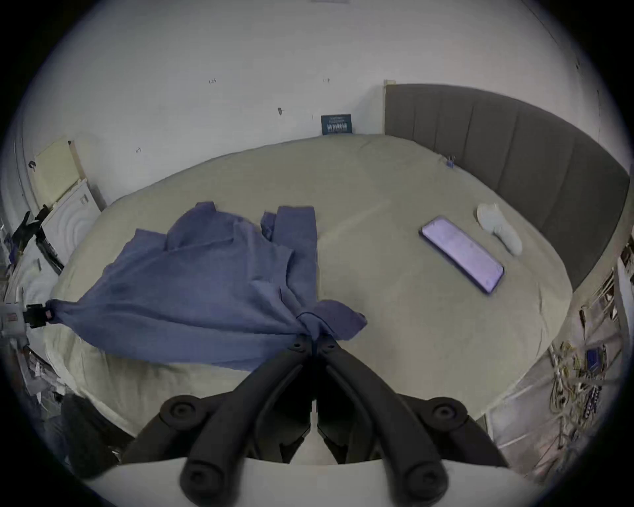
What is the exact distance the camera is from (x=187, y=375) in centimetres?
16.0

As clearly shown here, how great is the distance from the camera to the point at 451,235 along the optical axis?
273mm

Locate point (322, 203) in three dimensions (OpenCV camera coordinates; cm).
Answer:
(1.2, -10.3, 37.2)

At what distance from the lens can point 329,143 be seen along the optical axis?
74.8 centimetres

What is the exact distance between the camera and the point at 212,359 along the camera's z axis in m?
0.163

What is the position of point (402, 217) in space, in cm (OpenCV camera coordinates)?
(15.8, -6.7, 31.9)

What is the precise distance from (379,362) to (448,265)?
0.181 meters

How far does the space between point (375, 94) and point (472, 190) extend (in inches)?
34.54

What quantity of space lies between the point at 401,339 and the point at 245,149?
3.757 feet

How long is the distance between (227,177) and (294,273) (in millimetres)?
524

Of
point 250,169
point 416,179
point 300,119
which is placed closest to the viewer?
point 416,179

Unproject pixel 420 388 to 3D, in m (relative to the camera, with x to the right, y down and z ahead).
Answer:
(0.108, 0.140, 0.143)

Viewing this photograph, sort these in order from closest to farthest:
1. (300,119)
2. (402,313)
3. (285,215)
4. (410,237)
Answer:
(402,313) < (410,237) < (285,215) < (300,119)

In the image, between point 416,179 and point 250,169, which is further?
point 250,169

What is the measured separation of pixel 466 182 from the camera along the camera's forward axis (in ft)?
1.210

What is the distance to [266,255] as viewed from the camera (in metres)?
0.258

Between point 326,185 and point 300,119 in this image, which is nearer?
point 326,185

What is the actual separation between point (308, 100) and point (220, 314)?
109.0 cm

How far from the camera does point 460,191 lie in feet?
1.162

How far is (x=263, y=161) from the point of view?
0.653 m

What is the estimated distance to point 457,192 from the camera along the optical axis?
1.162 ft

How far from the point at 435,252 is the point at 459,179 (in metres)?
0.298

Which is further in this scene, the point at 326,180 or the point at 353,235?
the point at 326,180
